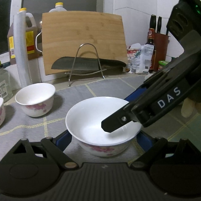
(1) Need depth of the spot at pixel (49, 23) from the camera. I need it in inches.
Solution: approximately 12.7 inches
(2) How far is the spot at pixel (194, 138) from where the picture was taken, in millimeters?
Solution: approximately 189 millimeters
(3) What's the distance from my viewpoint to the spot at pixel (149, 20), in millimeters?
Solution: approximately 534 millimeters
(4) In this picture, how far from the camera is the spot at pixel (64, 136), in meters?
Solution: approximately 0.123 meters
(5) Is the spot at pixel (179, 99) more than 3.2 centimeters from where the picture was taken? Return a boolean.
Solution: true
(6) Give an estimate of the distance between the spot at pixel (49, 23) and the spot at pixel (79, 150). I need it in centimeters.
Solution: approximately 42.2 centimeters
